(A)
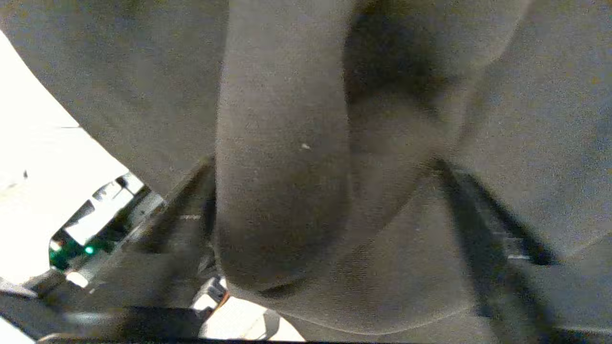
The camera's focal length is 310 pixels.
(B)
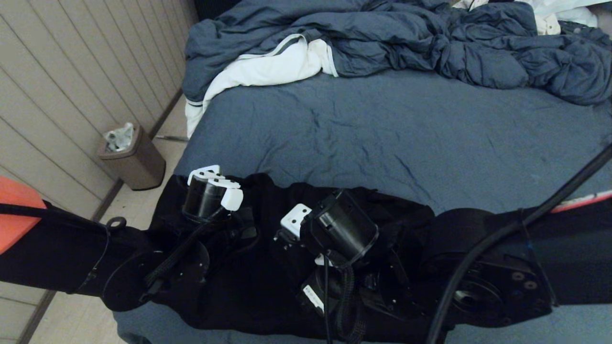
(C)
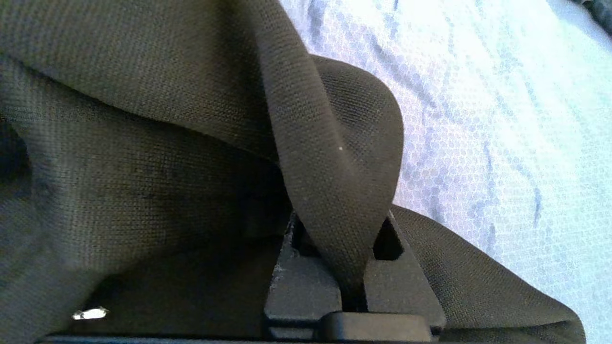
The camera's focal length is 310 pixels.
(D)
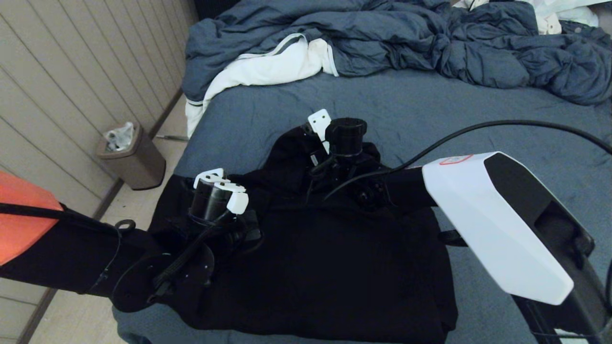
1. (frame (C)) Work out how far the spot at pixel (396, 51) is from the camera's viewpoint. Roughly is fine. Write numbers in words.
Nine inches.
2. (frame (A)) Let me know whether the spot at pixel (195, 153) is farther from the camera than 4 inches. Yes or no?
Yes.
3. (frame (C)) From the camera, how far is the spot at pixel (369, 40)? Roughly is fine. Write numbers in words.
Nine inches.
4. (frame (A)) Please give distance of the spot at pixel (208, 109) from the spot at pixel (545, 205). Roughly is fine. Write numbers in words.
Six inches.
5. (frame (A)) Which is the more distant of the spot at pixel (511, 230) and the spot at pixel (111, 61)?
The spot at pixel (111, 61).
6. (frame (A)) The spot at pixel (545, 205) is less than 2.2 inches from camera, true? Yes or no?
No.
